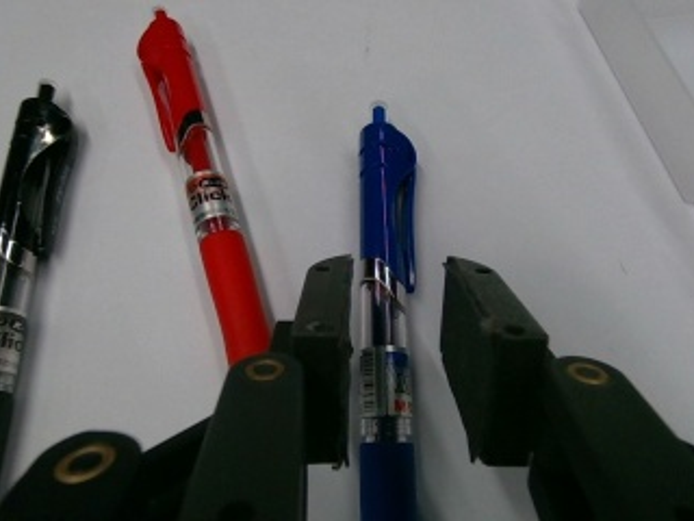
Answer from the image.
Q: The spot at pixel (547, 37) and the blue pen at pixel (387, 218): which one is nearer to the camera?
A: the blue pen at pixel (387, 218)
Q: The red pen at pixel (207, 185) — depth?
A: 12.5 centimeters
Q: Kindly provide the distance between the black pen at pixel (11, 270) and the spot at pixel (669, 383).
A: 16.5 centimeters
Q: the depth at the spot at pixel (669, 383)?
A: 11.3 centimeters
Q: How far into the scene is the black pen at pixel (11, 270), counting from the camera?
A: 11.8 centimeters
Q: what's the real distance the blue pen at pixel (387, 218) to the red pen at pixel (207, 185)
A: 4.8 centimeters
